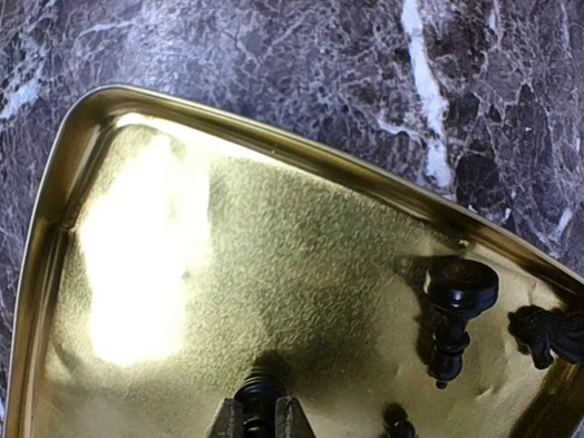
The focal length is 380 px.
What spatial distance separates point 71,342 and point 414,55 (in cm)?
13.3

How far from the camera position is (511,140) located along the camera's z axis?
0.10 metres

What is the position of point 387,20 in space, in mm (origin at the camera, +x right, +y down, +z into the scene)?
(27, -54, 94)

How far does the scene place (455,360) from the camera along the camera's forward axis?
92mm

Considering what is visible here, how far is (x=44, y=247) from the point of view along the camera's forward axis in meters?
0.09

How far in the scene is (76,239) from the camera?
0.10 m

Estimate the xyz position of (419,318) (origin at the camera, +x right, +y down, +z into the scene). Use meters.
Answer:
(0.035, 0.027, 0.099)

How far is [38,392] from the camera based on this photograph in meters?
0.10

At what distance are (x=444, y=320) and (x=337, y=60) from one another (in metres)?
0.07

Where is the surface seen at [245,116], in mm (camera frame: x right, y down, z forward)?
(-12, -27, 97)

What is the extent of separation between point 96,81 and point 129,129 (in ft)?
0.07

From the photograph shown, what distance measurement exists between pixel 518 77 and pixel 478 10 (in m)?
0.02

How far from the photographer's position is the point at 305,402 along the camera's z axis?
4.04 inches

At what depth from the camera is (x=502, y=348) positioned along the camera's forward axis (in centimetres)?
9.9

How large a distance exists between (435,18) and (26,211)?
0.450 ft

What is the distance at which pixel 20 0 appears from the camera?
95 millimetres

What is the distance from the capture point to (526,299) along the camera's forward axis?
0.10 meters

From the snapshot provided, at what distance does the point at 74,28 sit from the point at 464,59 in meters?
0.12
